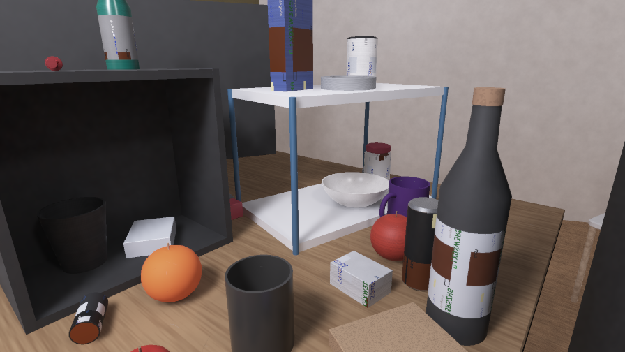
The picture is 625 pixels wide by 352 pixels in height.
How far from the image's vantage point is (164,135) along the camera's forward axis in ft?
2.304

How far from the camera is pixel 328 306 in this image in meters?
0.494

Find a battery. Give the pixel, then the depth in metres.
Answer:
(88, 318), 0.427 metres

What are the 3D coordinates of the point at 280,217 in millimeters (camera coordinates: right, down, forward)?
(-67, 88, 740)

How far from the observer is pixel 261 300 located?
1.215 ft

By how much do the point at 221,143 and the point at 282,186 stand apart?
38.7 cm

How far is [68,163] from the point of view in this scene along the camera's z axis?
58.6cm

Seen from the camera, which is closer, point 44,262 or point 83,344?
point 83,344

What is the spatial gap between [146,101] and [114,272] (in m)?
0.313

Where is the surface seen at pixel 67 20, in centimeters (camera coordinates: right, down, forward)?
(-48.4, -30.7, 69.2)

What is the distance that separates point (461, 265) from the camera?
39.7 centimetres

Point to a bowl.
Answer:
[355,186]

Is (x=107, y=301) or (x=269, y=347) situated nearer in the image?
(x=269, y=347)

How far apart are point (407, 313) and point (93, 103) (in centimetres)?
59.6

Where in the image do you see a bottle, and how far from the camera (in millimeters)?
[471, 228], 381 millimeters

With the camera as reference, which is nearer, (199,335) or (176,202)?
(199,335)

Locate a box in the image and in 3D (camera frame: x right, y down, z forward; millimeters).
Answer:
(360, 278), at (68, 144, 492)

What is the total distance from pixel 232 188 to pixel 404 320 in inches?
25.23

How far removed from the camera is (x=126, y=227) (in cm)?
68.0

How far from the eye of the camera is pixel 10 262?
41.8 cm

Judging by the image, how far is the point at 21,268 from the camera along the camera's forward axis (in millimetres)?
565
